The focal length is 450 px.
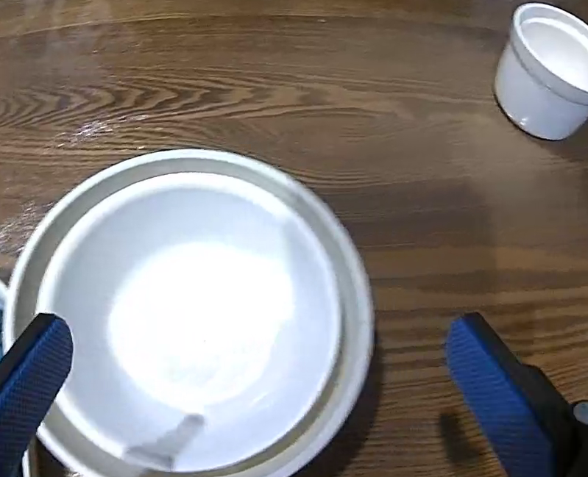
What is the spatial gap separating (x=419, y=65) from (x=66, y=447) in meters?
0.30

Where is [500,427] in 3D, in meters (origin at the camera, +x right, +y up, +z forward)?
(0.044, -0.041, 0.083)

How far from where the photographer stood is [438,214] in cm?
24.0

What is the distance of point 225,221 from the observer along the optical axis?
0.599 feet

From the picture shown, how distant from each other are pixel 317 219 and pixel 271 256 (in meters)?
0.02

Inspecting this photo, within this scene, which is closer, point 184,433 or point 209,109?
point 184,433

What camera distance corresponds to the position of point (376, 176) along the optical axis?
0.25 m

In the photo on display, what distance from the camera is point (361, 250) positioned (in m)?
0.23

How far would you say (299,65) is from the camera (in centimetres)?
28.0

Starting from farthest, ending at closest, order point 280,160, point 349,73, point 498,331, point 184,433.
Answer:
point 349,73, point 280,160, point 498,331, point 184,433

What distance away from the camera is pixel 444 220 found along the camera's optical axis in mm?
239

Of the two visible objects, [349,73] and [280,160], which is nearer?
[280,160]

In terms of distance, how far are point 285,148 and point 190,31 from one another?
12.3cm

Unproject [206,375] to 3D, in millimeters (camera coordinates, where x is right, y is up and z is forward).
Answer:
(-37, -60, 188)

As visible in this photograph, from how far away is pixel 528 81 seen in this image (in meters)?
0.23

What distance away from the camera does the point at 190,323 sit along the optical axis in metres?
0.20

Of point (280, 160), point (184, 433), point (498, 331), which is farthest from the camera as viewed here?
point (280, 160)

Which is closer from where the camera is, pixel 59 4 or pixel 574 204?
pixel 574 204

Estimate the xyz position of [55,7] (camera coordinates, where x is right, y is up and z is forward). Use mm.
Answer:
(-199, 190, 302)

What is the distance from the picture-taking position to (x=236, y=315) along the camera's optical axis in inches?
7.63

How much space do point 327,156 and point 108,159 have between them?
127 millimetres

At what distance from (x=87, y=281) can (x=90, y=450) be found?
0.07m

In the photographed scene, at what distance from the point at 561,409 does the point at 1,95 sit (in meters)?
0.35
